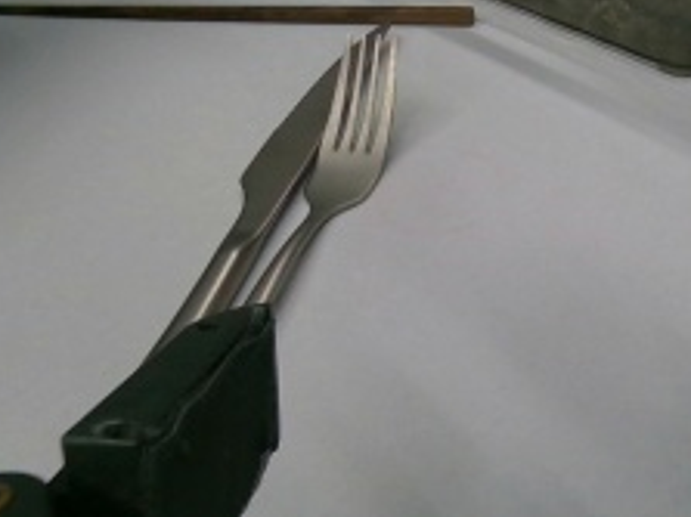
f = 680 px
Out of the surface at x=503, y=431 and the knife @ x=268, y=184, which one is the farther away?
knife @ x=268, y=184
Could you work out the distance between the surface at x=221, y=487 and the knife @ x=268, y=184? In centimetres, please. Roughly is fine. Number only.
15
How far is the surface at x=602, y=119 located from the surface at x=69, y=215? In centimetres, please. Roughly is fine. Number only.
18
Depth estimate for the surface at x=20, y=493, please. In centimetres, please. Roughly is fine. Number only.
7
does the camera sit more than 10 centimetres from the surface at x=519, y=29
yes
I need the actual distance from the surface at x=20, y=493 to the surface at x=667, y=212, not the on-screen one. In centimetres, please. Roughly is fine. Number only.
17
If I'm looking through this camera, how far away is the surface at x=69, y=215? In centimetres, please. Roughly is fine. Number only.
25
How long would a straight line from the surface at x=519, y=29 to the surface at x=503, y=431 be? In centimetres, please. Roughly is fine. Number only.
18
